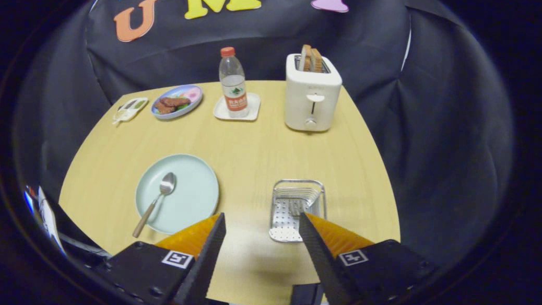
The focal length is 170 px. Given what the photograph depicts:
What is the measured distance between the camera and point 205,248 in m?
0.082

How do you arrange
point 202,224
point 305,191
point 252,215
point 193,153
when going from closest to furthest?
point 202,224 < point 305,191 < point 252,215 < point 193,153

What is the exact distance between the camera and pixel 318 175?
355 millimetres

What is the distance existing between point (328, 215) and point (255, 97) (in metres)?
0.458

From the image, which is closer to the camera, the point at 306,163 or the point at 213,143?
the point at 306,163

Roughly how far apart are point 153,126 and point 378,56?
3.315 feet

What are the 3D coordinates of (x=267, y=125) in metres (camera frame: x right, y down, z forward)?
(-0.011, -0.085, 0.461)

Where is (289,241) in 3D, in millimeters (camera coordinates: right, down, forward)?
(33, 178, 252)

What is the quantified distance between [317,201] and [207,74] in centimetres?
79.0

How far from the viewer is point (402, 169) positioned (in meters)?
0.646

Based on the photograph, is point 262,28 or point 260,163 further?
point 262,28

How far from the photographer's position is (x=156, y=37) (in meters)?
0.477

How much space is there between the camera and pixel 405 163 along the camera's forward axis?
626 millimetres

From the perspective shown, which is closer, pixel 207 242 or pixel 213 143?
pixel 207 242

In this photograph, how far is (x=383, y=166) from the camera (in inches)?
14.02

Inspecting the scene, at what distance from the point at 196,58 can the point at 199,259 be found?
2.829 ft

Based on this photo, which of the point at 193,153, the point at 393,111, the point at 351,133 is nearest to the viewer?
the point at 193,153

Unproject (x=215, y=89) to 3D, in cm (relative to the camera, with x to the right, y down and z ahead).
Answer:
(-21.9, -29.0, 60.4)

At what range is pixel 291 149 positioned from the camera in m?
0.404

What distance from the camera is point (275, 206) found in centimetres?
29.6

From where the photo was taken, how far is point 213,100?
55.0 centimetres

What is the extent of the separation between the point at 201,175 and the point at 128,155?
0.985 feet

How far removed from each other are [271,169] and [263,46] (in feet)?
2.008
